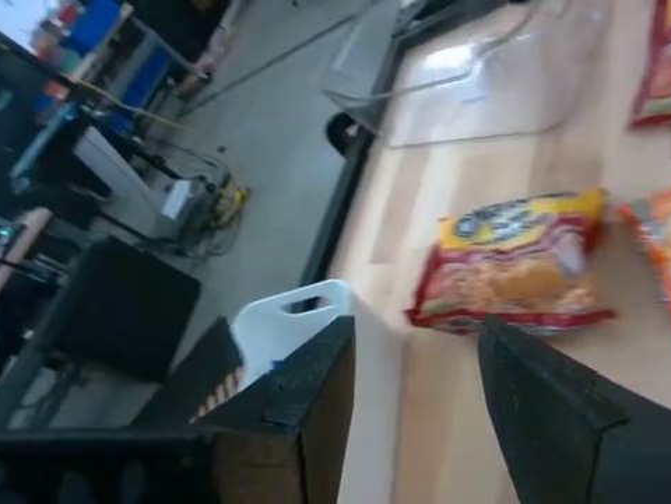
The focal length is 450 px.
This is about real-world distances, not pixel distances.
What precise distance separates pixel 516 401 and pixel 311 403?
4.0 centimetres

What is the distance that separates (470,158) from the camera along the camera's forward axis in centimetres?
43.0

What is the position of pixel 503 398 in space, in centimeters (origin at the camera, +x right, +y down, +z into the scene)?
(3.3, 2.9, 8.6)

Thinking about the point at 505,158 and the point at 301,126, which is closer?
the point at 505,158

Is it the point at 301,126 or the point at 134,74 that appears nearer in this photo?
the point at 301,126

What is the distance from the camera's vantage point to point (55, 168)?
3030mm

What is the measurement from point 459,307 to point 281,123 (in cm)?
313.2

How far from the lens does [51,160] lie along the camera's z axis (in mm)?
2992

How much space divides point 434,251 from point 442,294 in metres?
0.068

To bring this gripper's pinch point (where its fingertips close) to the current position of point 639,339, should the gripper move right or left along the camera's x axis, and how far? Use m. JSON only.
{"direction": "right", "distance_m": 0.160}

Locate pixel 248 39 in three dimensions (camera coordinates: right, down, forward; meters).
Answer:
(-0.949, -2.333, 5.097)

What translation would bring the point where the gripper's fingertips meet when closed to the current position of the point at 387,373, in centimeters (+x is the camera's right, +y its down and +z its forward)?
(2.1, 7.3, 23.9)

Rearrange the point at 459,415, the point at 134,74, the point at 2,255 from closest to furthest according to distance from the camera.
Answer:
the point at 459,415, the point at 2,255, the point at 134,74

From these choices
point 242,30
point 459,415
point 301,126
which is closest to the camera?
point 459,415

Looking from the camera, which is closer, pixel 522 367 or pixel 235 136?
pixel 522 367

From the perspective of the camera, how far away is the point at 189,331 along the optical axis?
262.6 centimetres

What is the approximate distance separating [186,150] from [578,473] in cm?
421.2

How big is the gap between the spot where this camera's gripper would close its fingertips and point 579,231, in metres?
0.214

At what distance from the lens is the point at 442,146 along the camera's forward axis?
0.468 meters

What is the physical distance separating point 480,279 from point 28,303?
3.815 m

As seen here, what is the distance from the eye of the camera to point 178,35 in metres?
5.152

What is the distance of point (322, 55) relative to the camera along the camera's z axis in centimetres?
340.4

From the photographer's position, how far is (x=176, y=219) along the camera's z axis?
3.324 meters

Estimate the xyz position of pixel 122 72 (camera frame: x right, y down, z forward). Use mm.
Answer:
(-2081, -1766, 4648)

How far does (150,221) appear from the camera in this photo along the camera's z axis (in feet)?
12.013

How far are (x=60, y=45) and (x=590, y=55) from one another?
4.697m

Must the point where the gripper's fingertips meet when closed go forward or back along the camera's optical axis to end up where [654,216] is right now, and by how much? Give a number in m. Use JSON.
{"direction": "forward", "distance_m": 0.148}
